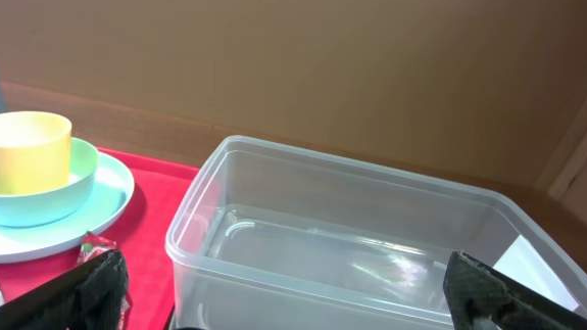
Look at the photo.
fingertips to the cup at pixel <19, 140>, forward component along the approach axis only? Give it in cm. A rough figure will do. 20 cm
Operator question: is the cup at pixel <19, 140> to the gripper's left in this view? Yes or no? Yes
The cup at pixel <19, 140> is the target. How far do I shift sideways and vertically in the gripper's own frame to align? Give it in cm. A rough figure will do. 24 cm to the left, 5 cm down
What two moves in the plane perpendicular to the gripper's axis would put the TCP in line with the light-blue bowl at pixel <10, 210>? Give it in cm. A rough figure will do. 25 cm to the left, 11 cm down
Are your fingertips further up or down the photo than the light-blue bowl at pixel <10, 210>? Down
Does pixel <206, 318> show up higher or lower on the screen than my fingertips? Lower
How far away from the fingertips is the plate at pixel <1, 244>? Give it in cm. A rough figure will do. 32 cm
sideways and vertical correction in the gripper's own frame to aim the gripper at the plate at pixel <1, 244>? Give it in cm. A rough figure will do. 25 cm to the left, 13 cm down
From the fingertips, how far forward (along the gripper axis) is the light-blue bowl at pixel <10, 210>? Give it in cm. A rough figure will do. 17 cm
